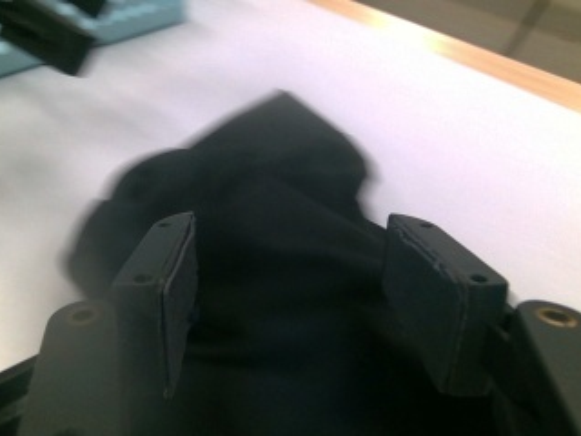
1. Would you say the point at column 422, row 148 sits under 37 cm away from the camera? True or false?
True
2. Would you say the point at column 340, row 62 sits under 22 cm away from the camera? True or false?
False
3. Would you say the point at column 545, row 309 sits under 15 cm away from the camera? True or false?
True
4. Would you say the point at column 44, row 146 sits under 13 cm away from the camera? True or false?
False
